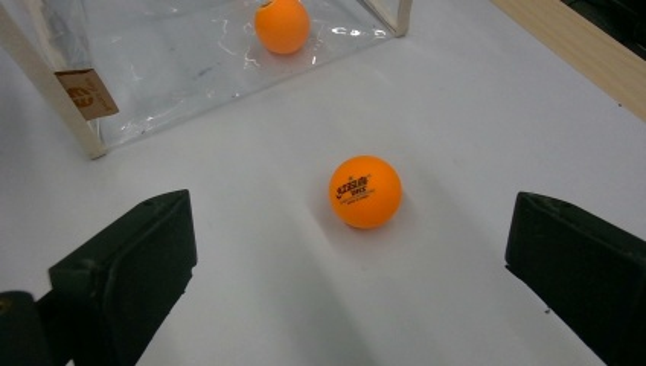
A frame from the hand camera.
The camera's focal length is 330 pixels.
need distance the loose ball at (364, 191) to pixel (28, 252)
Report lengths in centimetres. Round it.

Approx. 19 centimetres.

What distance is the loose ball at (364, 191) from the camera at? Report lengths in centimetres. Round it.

Approx. 16 centimetres.

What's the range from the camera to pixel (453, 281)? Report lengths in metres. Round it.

Approx. 0.18 metres.

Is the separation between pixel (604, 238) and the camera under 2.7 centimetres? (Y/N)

N.

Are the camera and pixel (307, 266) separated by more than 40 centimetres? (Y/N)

N.

